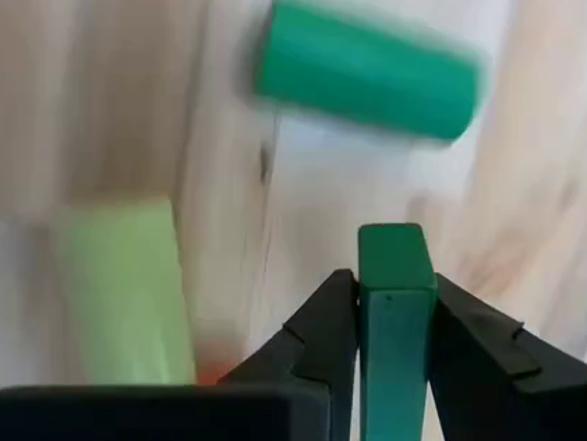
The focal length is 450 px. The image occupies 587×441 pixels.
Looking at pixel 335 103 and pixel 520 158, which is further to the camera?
pixel 520 158

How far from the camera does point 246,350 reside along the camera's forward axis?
15.6 centimetres

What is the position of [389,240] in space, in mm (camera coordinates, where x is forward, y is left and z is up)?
(93, -20, -4)

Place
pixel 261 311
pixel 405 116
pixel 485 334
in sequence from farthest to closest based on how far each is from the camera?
pixel 261 311 > pixel 405 116 > pixel 485 334

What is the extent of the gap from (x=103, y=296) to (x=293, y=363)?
7.0cm

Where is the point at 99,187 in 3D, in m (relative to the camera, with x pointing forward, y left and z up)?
(0.138, 0.055, 0.010)

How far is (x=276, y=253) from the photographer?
0.150 m

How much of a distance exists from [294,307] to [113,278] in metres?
0.062

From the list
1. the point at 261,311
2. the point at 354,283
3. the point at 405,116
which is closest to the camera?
the point at 354,283

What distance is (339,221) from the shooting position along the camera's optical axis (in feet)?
0.497

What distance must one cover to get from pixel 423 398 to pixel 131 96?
11.0 cm

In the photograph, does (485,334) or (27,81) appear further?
(27,81)

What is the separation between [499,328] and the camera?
7.0 centimetres

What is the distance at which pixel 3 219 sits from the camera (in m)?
0.136

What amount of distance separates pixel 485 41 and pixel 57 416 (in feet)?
0.512

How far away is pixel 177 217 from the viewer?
0.468 feet

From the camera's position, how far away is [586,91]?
0.156 meters

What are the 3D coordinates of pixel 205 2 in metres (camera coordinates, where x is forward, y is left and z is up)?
(0.130, 0.024, 0.062)

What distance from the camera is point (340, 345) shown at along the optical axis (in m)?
0.078

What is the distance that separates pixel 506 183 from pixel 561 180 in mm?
24

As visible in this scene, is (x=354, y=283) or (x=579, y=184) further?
(x=579, y=184)

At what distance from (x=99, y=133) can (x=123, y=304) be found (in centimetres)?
5.0

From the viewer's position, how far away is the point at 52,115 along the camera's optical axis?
0.131 m
